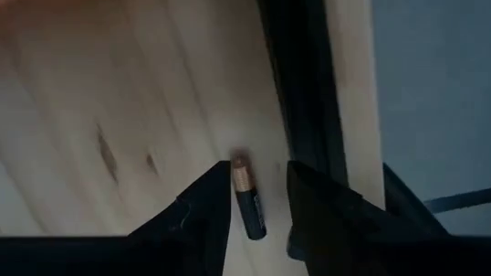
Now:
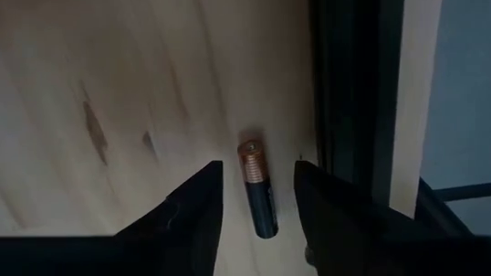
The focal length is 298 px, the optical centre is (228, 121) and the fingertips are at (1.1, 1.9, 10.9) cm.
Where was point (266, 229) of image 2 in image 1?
[255, 232]
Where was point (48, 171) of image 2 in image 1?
[70, 190]
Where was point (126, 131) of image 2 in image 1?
[132, 152]
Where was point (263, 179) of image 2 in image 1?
[250, 188]
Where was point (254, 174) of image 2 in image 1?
[243, 184]
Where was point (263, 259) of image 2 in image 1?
[255, 258]
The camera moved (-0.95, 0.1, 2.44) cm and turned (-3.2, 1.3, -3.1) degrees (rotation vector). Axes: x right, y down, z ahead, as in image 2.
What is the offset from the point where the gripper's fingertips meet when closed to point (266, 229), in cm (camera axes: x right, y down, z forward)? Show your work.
Same point in image 1: (255, 232)
Lens distortion: small
Without the rotation = (255, 232) rotated by (3.2, -1.3, 3.1) degrees = (242, 214)
Disparity in x = 242 - 266 = -24 px
Pixels from centre = 242 - 228 = 14 px
Depth = (focal length * move right - pixels from centre * move ahead) / disparity = (298 * (-0.95) - 14 * 2.44) / (-24) = (-283.1 - 34.16) / (-24) = -317.26 / (-24) = 13.2 cm
Right of the camera = (x - centre x) * depth / focal length = (266 - 228) * 13.2 / 298 = 1.7 cm
Down from the camera = (y - centre y) * depth / focal length = (229 - 121) * 13.2 / 298 = 4.8 cm
Offset = (right, down, depth) - fingertips = (1.7, 4.8, 13.2) - (1.1, 1.9, 10.9) = (0.6, 2.9, 2.3) cm
Would the fingertips close on that exact spot? no
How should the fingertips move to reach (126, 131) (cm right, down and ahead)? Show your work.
Same point in image 1: (132, 152)
Lens distortion: small
Without the rotation = (132, 152) rotated by (3.2, -1.3, 3.1) degrees = (124, 130)
Disparity in x = 124 - 126 = -2 px, too small to triangulate
Depth ≈ 11.3 cm
Right of the camera = (x - centre x) * depth / focal length = (126 - 228) * 11.3 / 298 = -3.9 cm
Down from the camera = (y - centre y) * depth / focal length = (131 - 121) * 11.3 / 298 = 0.4 cm
Offset = (right, down, depth) - fingertips = (-3.9, 0.4, 11.3) - (1.1, 1.9, 10.9) = (-5.0, -1.5, 0.4) cm
Would the fingertips close on that exact spot? maybe
